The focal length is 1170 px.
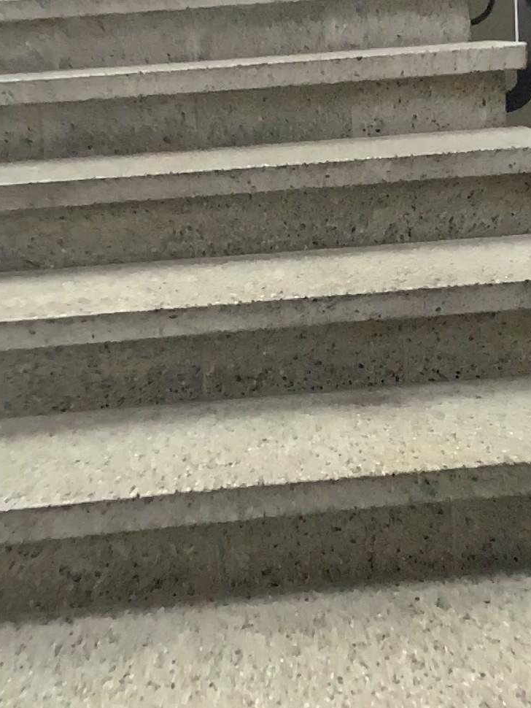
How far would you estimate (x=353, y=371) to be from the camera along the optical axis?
1.77 meters

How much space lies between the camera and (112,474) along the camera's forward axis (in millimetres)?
1534

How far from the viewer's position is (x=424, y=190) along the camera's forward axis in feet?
6.52

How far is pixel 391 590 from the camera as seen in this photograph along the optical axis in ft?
4.99

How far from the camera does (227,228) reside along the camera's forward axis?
2.01m

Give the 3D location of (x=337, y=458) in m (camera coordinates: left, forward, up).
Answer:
(-0.09, 1.52, -0.13)

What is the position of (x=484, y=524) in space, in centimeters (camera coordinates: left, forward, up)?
(-28, 153, -22)

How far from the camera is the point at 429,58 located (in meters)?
2.24

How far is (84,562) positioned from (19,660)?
5.9 inches

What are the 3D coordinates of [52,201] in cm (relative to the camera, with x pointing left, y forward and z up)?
(37, 199, 26)

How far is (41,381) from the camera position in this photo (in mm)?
1762

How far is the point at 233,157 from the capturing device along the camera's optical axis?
1982 millimetres

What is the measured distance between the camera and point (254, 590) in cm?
153
